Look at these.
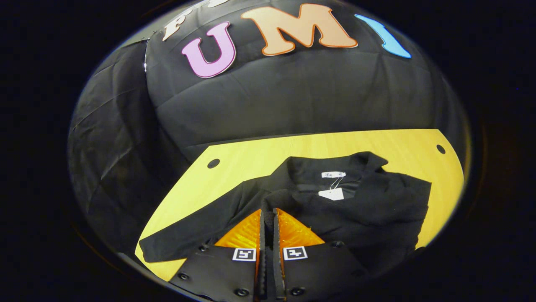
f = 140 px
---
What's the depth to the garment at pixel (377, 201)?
About 0.170 m.

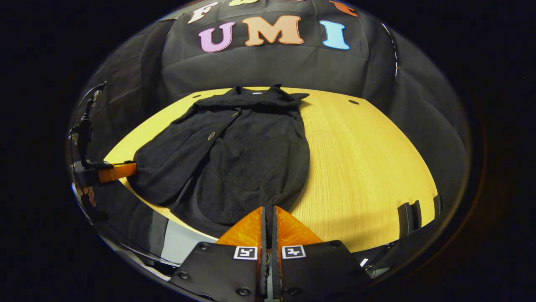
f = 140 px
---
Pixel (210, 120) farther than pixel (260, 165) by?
About 0.110 m.

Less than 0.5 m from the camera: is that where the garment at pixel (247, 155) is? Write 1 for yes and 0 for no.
1

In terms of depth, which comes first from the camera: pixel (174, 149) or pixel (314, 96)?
Pixel (174, 149).

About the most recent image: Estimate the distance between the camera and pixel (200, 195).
About 0.158 m.

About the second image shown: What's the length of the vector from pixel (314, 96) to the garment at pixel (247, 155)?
About 0.477 m.

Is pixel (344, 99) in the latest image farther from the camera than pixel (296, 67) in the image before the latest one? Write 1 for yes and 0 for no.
1

